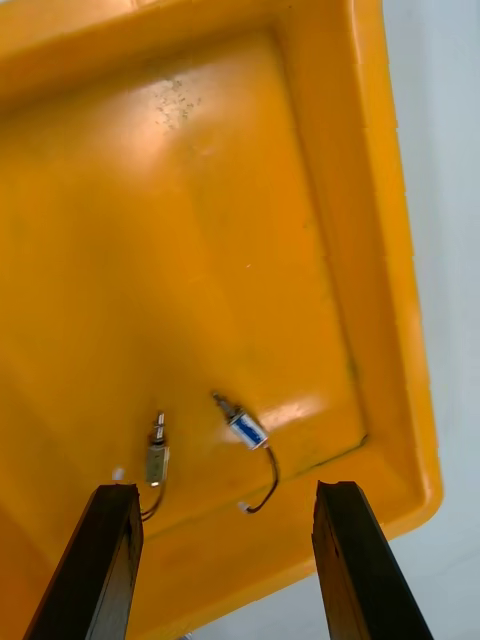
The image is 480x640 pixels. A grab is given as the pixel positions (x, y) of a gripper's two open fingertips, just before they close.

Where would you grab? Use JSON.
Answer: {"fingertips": [[224, 438], [263, 407]]}

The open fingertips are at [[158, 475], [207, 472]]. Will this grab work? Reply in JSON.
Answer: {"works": false, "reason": "finger_hits_object"}

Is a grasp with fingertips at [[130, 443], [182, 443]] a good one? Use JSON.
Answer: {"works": true}

